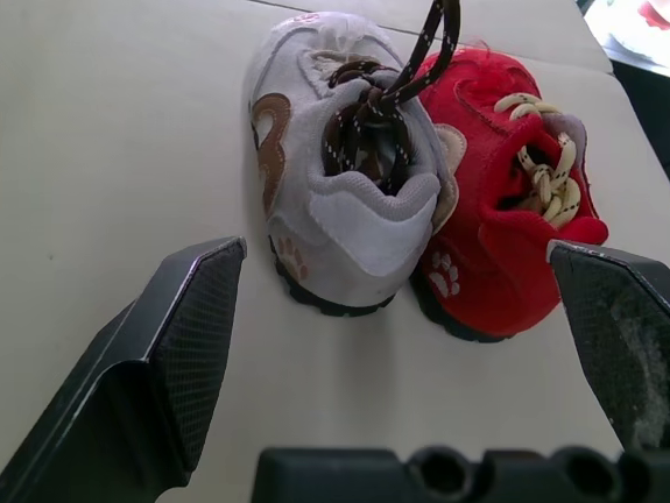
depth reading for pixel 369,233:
14.2 centimeters
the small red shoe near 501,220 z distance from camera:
14.0 centimeters
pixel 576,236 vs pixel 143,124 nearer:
pixel 576,236
